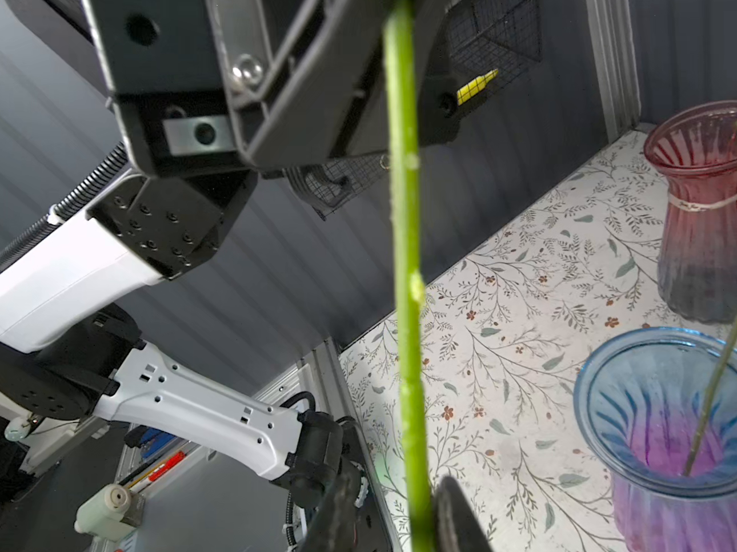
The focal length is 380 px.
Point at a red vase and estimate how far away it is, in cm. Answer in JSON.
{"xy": [699, 150], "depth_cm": 38.6}
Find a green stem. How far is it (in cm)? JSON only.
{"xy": [399, 26], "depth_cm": 6.5}
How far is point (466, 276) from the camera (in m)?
0.708
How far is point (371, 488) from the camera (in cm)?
52.4
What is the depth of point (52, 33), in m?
0.166
